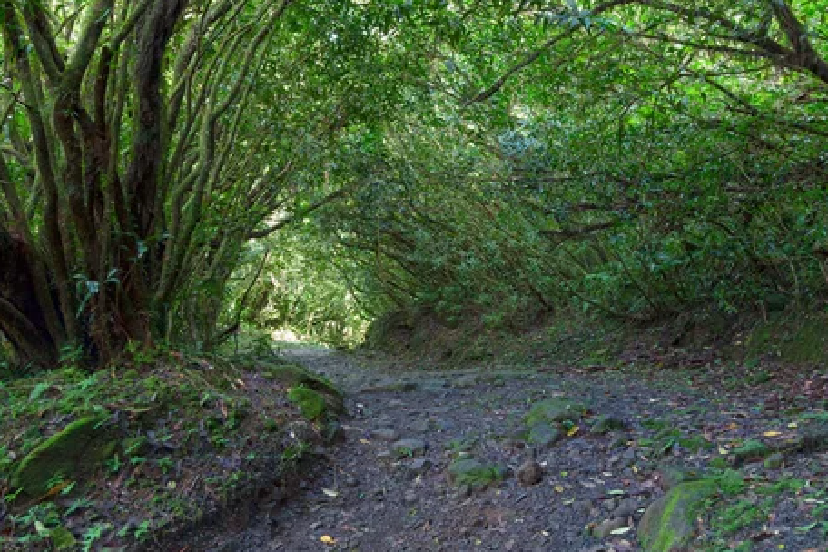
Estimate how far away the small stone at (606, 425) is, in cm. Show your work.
Edge pixels: (589, 426), (627, 425)
Actual size: about 22.0 cm
Apparent size = sqrt((627 - 589)^2 + (426 - 425)^2) = 38 px
Focal length: about 730 px
Depth = focal length * actual size / apparent size = 730 * 22.0 / 38 = 422.6 cm
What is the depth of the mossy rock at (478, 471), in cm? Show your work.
Edge pixels: (448, 468), (507, 477)
Actual size: about 30.8 cm
Apparent size = sqrt((507 - 448)^2 + (477 - 468)^2) = 60 px
Depth = focal length * actual size / apparent size = 730 * 30.8 / 60 = 374.7 cm
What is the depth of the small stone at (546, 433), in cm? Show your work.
Edge pixels: (527, 435), (561, 435)
Actual size: about 19.2 cm
Apparent size = 561 - 527 = 34 px
Depth = focal length * actual size / apparent size = 730 * 19.2 / 34 = 412.2 cm
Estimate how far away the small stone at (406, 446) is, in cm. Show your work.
Edge pixels: (391, 449), (426, 446)
Actual size: about 20.3 cm
Apparent size = sqrt((426 - 391)^2 + (449 - 446)^2) = 35 px
Depth = focal length * actual size / apparent size = 730 * 20.3 / 35 = 423.4 cm
